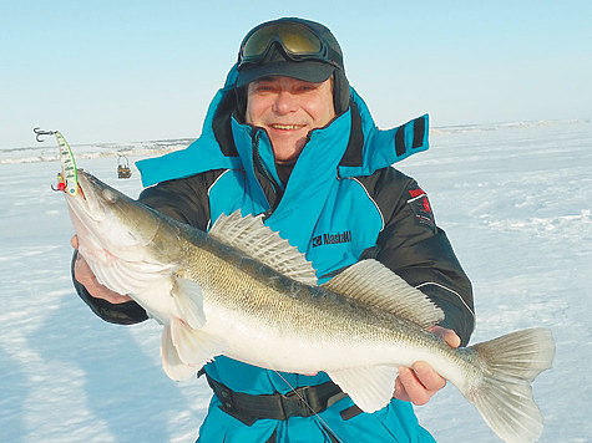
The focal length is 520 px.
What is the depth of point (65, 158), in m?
1.849
